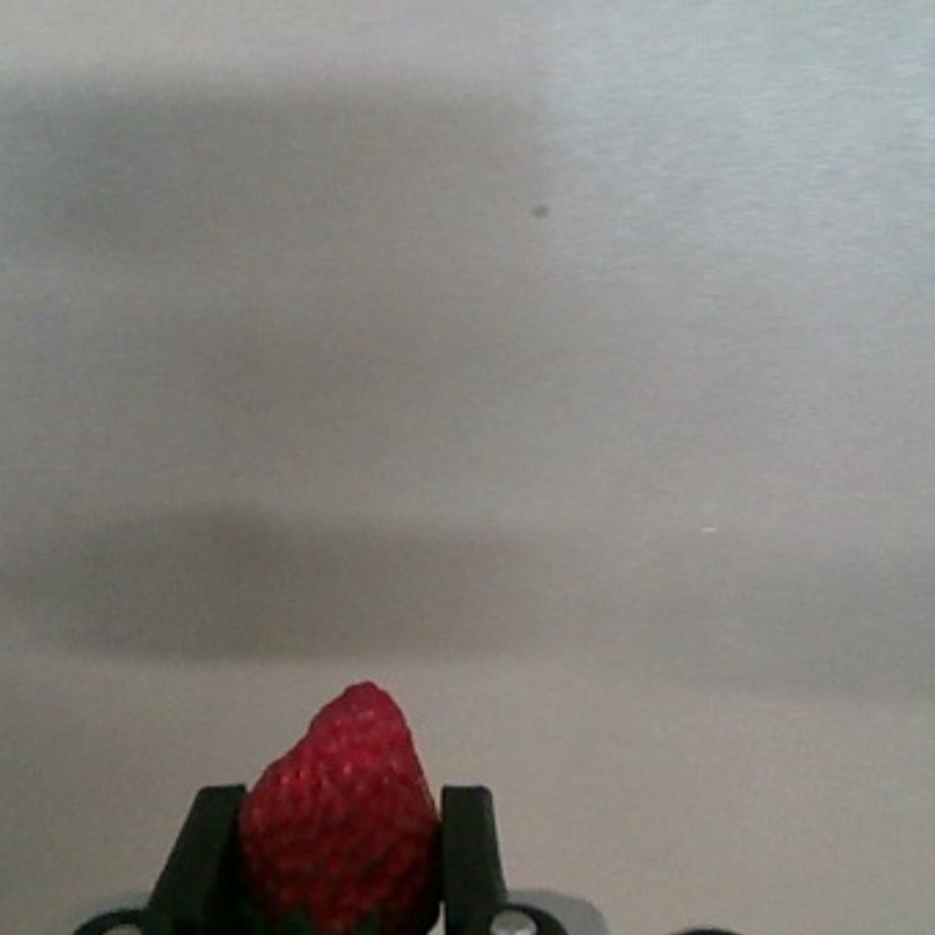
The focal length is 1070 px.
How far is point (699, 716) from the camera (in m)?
0.249
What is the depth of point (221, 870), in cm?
13.7
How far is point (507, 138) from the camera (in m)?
0.213
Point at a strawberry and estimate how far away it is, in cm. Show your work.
Pixel: (336, 823)
Edges: (240, 841), (435, 841)
Size in pixels = 435 - 240 = 195 px
Actual size ≈ 2.5 cm
Depth = focal length × actual size / size in pixels = 1070 × 2.5 / 195 = 13.7 cm
